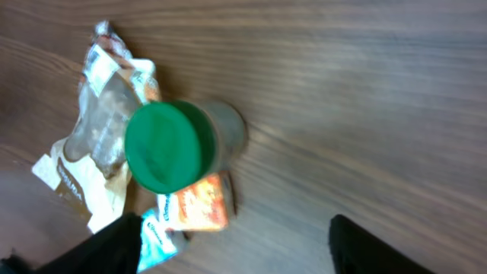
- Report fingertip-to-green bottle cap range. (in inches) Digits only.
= 3.6
